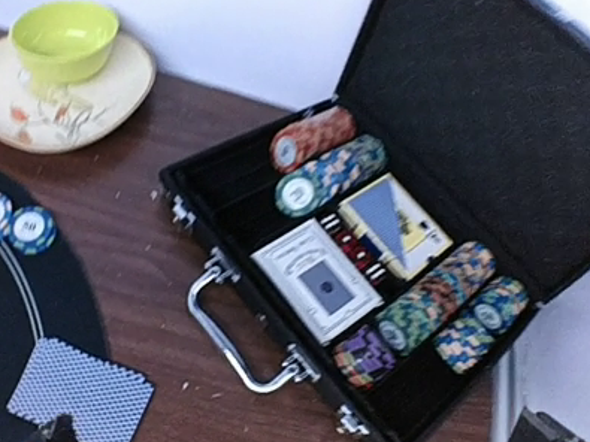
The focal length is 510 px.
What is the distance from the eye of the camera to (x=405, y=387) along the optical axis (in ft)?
1.187

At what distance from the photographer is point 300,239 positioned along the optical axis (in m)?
0.409

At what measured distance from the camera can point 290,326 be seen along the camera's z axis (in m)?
0.359

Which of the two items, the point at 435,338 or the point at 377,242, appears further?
the point at 377,242

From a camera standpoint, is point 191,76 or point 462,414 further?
point 191,76

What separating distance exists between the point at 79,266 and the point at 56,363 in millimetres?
83

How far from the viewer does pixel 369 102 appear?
49.1cm

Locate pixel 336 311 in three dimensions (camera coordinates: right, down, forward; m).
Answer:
(0.032, 0.069, 0.383)

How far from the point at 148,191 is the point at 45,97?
0.155 meters

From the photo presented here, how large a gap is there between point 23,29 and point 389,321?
17.66 inches

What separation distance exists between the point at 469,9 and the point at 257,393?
33.8cm

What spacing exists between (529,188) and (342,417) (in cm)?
23.9

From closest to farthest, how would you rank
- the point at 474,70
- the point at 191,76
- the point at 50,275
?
the point at 50,275, the point at 474,70, the point at 191,76

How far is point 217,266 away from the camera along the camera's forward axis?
384 mm

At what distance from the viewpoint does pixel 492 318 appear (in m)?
0.406

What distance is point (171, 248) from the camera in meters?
0.410

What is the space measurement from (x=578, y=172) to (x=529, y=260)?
0.102 meters

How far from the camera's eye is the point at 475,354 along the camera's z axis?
37.8 cm

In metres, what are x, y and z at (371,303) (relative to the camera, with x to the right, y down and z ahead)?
(0.060, 0.065, 0.393)

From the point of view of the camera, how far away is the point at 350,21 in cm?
45.7

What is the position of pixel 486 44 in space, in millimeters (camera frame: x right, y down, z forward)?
(154, -140, 370)

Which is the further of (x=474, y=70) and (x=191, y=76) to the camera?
(x=191, y=76)

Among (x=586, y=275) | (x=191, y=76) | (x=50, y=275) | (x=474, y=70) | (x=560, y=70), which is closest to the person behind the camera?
(x=560, y=70)
